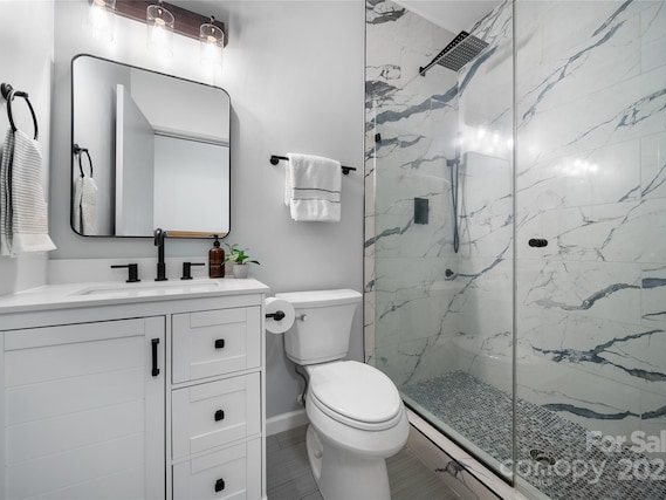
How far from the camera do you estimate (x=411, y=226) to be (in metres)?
1.80

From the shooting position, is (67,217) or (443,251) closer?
(67,217)

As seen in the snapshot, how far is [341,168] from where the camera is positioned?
5.59 feet

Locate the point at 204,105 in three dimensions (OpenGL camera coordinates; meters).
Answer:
(-0.63, 0.71, -1.41)

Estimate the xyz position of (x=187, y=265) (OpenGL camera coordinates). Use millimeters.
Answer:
(-672, -70, -1333)

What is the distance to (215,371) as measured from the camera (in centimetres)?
101

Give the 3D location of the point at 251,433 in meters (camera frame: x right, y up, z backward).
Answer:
(-0.31, -0.68, -1.07)

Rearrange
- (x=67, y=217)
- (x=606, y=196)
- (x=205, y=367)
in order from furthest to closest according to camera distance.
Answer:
(x=606, y=196) → (x=67, y=217) → (x=205, y=367)

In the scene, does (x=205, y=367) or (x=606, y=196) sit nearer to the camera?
(x=205, y=367)

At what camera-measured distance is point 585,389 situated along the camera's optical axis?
5.02 feet

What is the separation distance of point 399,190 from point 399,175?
0.10 meters

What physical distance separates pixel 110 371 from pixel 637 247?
2.20 metres

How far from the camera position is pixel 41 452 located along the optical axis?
0.79 metres

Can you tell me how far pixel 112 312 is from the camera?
0.86 m

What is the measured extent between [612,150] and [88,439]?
96.1 inches

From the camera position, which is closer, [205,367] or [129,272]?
[205,367]

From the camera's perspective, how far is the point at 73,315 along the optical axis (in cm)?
82

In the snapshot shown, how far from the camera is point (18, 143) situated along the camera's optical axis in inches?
33.6

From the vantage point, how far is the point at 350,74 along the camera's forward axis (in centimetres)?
183

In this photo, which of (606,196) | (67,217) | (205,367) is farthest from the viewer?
(606,196)

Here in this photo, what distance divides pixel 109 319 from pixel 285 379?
1.01m

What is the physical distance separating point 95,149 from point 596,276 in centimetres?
248

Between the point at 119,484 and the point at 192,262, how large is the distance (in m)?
0.83
